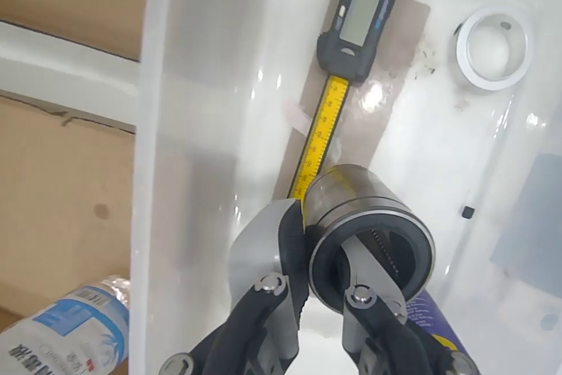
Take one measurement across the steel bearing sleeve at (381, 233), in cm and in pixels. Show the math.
Physical size ≈ 5.2 cm
Endpoints: (307, 242), (427, 229)
Size in the image = sqrt((427 - 307)^2 + (242 - 229)^2) = 121 px
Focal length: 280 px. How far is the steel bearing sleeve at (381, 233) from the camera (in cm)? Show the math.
Distance = focal length * physical size / size in the image = 280 * 5.2 / 121 = 12.0 cm
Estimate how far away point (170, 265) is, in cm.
13.5
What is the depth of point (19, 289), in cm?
23.6
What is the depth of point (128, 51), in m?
0.182
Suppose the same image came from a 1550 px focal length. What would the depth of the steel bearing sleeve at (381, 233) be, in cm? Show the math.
Distance = focal length * physical size / size in the image = 1550 * 5.2 / 121 = 66.6 cm
